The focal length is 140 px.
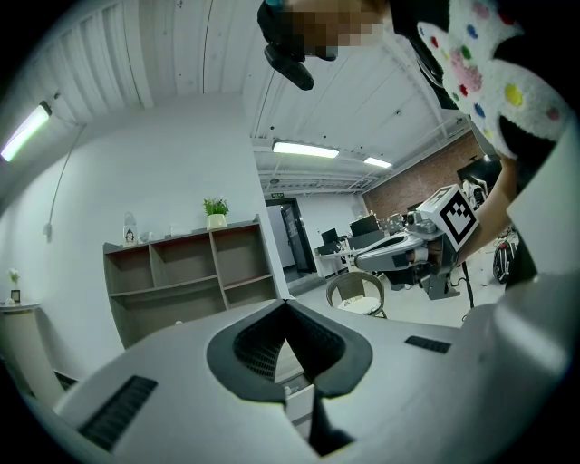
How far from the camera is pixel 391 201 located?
13.642 feet

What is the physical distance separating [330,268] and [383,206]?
10.144ft

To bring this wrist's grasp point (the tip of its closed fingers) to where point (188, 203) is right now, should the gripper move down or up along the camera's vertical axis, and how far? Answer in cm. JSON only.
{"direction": "up", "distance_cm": 22.1}

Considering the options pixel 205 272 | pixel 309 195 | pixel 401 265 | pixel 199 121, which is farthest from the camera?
pixel 309 195

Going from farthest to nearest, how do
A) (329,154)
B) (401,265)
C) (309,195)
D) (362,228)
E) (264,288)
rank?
(309,195), (362,228), (329,154), (264,288), (401,265)

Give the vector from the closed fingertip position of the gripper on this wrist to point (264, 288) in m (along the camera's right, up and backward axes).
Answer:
(-0.147, -0.281, -0.645)

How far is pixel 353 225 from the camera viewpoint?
2584 mm

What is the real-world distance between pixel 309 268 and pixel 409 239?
394.3cm

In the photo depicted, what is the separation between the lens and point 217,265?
58.4cm

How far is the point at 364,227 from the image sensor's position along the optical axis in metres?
2.326

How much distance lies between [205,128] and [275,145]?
969 millimetres

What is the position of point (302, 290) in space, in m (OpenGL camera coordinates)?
(0.361, -1.515, -3.321)

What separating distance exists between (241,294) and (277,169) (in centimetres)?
263.8

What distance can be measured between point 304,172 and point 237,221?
2.654m

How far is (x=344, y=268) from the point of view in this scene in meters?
4.010

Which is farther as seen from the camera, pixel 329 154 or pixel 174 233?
pixel 329 154

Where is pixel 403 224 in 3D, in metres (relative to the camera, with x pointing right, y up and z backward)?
(1.970, 0.118, -1.930)

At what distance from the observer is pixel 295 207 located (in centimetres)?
410.5

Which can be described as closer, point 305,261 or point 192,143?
point 192,143

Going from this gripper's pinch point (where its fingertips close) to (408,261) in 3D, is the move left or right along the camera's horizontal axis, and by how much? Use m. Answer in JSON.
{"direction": "right", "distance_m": 0.165}

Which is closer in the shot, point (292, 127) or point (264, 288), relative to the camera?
point (264, 288)

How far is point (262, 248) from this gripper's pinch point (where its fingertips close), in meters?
0.664

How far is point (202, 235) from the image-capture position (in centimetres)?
61.5

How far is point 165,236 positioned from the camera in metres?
0.617

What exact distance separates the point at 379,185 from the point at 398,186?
0.712 meters

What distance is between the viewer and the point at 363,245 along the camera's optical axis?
2.343m

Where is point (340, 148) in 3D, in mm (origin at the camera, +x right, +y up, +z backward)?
(1163, 1855, -2675)
